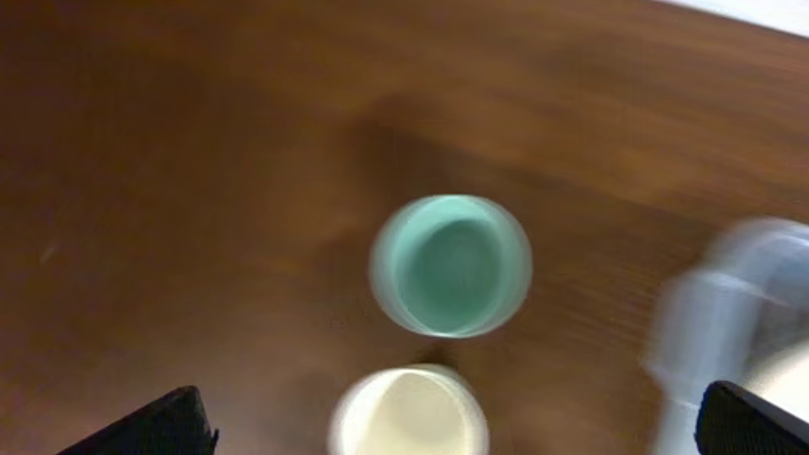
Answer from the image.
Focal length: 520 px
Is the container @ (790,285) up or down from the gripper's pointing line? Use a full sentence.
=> In the end effector's frame, the vertical direction toward the container @ (790,285) is down.
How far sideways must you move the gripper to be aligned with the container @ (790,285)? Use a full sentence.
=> The left/right gap between the gripper fingers and the container @ (790,285) measures 8.8 in right.
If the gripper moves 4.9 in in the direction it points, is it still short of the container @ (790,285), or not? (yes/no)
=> Yes
